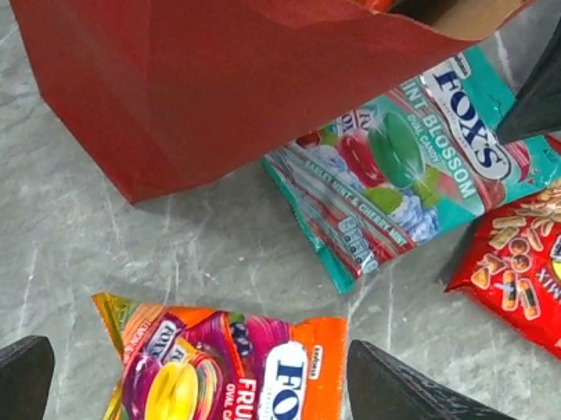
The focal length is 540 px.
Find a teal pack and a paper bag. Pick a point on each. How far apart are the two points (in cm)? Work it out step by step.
Teal pack: pixel (409, 165), depth ≈ 36.8 cm
Paper bag: pixel (182, 63), depth ≈ 19.6 cm
Offset in the image plane ≈ 14.3 cm
Depth offset = 36.8 - 19.6 = 17.2 cm
Straight-line distance = sqrt(offset in the image plane^2 + depth offset^2) = sqrt(14.3^2 + 17.2^2) = 22.4 cm
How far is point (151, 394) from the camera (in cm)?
33.9
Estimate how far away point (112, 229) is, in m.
0.392
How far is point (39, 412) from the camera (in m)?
0.141
